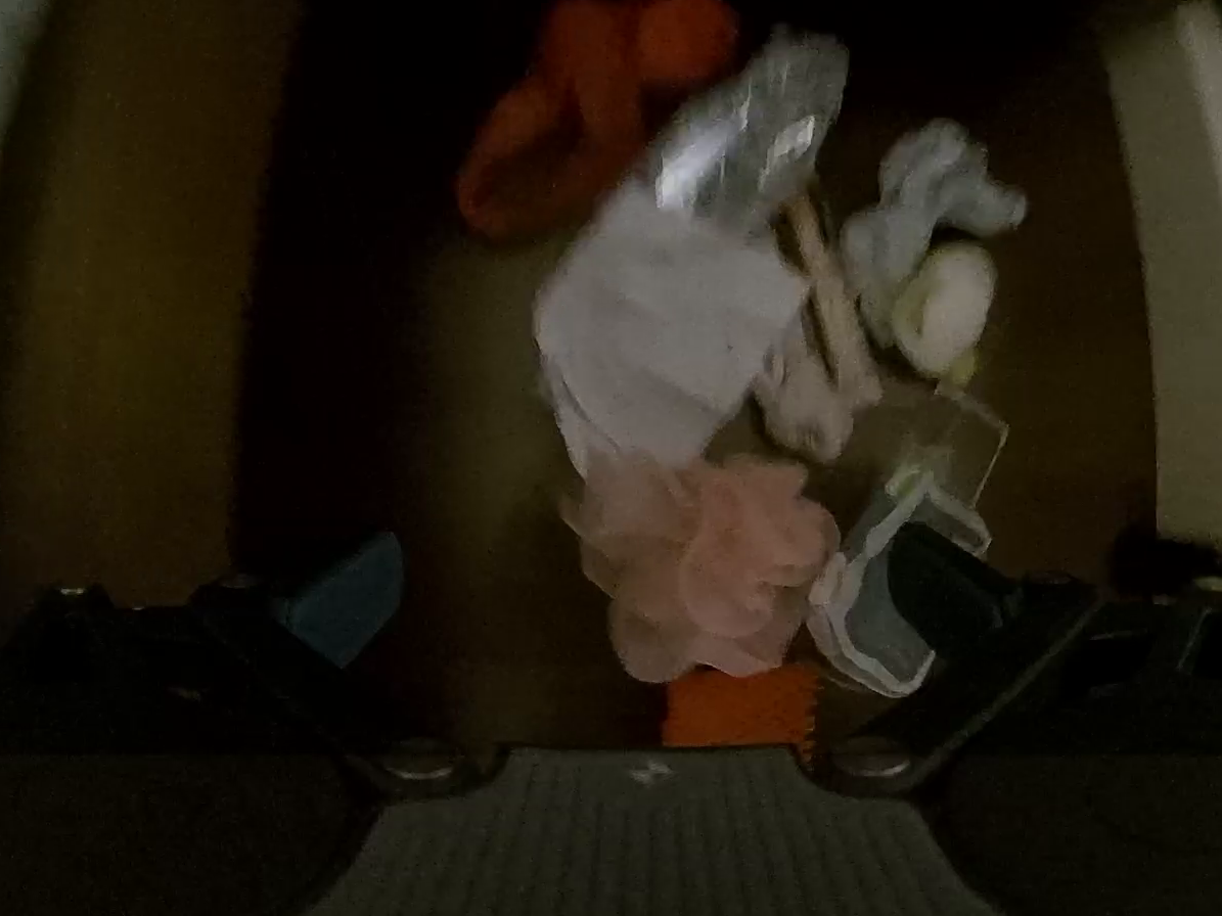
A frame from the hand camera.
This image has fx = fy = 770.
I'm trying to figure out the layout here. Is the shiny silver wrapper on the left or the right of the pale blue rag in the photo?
left
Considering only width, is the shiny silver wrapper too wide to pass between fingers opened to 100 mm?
no
